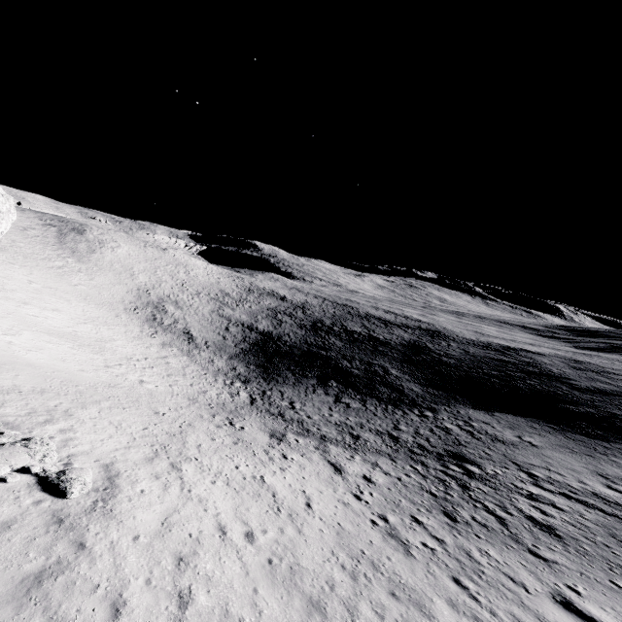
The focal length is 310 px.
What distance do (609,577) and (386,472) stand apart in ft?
34.5

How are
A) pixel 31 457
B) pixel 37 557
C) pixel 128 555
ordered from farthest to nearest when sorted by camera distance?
pixel 31 457 > pixel 128 555 > pixel 37 557

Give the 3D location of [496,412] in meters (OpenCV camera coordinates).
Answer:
(21.78, 11.95, 36.59)

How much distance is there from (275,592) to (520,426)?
33.4 metres

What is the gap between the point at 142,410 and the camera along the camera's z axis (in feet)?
73.3

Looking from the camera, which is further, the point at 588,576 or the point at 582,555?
the point at 582,555

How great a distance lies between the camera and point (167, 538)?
9711 mm

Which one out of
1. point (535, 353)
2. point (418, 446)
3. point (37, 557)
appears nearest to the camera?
point (37, 557)

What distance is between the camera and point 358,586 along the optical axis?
9.75m

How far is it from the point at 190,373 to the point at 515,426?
36790 mm

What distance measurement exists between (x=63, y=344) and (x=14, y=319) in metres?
4.12

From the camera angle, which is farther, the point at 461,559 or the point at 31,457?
the point at 461,559

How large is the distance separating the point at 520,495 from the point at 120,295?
58.9 m

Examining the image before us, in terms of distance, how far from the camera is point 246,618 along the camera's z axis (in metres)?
7.64

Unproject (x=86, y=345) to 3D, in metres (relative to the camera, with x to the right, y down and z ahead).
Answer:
(-22.19, 3.42, 30.81)

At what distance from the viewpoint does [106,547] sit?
8.62 metres

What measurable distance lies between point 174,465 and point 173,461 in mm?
474

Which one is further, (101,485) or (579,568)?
(579,568)

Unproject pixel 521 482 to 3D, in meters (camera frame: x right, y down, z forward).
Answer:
(14.00, 11.41, 20.69)

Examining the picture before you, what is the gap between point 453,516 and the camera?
15.6 meters

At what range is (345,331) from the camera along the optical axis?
6975cm

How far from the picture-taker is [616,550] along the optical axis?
14.1 m

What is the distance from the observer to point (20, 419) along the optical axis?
47.3ft
